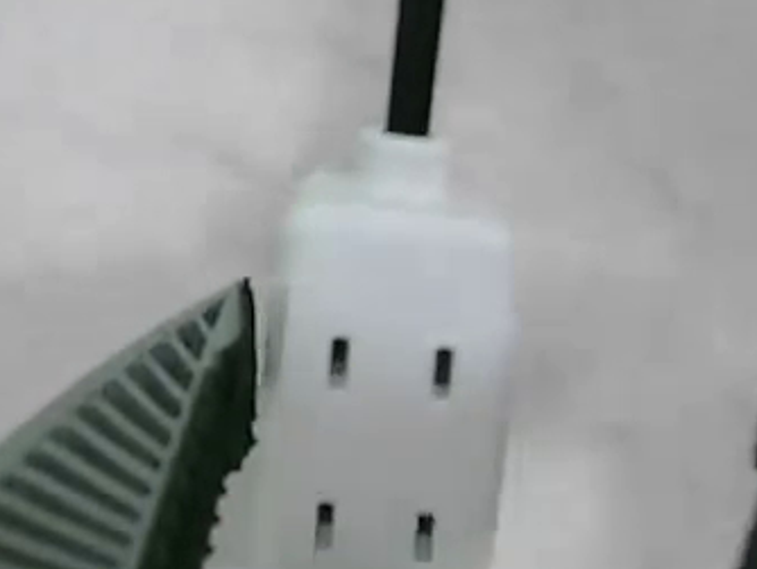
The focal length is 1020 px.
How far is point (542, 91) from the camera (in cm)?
13.2
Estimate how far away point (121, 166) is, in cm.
14.3
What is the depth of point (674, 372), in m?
0.136
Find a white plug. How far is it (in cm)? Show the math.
Pixel: (393, 334)
Edge pixels: (270, 345), (511, 373)
Apparent span = √((511 - 270)² + (373 - 345)²) = 243 px
Physical span ≈ 2.8 cm
Depth = focal length × physical span / apparent span = 1020 × 2.8 / 243 = 11.8 cm
